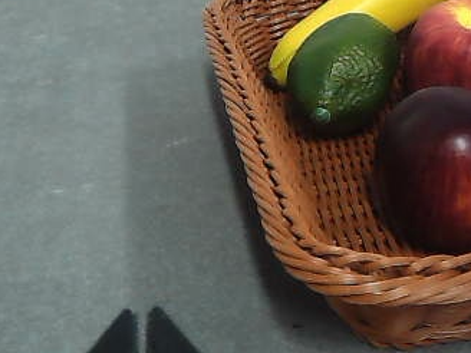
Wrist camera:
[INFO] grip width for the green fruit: 5.3 cm
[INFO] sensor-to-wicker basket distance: 20.3 cm
